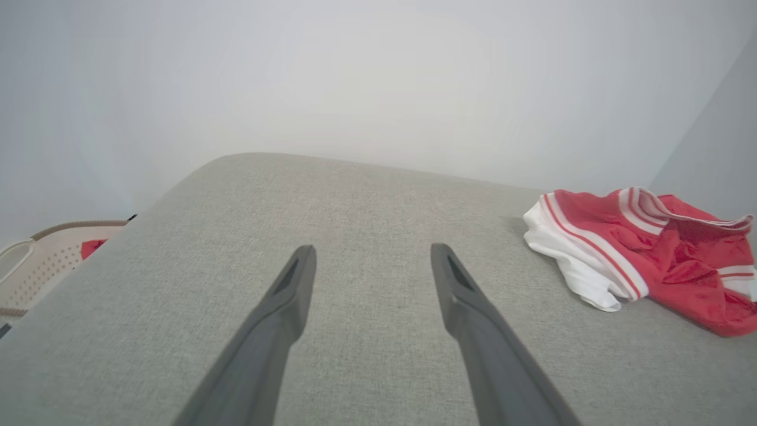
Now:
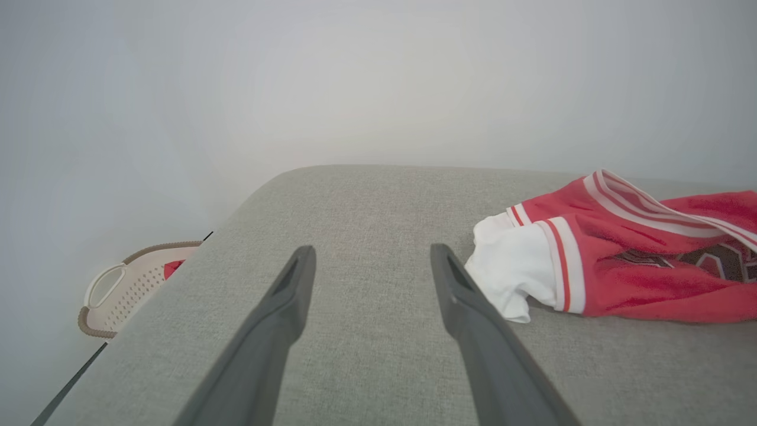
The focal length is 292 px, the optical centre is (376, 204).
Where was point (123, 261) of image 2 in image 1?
[31, 237]
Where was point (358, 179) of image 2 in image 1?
[302, 166]
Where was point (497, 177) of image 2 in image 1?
[422, 174]
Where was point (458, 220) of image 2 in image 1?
[387, 204]
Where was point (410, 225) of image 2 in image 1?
[347, 205]
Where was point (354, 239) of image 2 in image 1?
[297, 214]
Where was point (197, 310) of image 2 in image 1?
[140, 269]
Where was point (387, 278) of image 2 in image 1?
[325, 245]
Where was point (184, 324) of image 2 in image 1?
[126, 281]
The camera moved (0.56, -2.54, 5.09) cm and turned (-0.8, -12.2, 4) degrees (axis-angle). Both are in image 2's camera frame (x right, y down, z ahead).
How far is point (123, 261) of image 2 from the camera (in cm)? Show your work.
In image 1: (31, 237)
Lens distortion: too large to triangulate
Estimated depth ≈ 61.6 cm
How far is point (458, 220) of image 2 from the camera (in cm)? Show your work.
In image 1: (387, 204)
Lens distortion: small
With the camera's turn undone = (387, 204) rotated by (0.8, 12.2, -4) degrees = (451, 197)
Parallax in y = 197 - 220 = -23 px
Pixels from centre = 197 - 204 = -7 px
Depth = (focal length * move down - pixels from centre * move ahead) / parallax = (292 * (-2.54) - (-7) * 5.09) / (-23) = (-741.68 - (-35.63)) / (-23) = -706.05 / (-23) = 30.7 cm
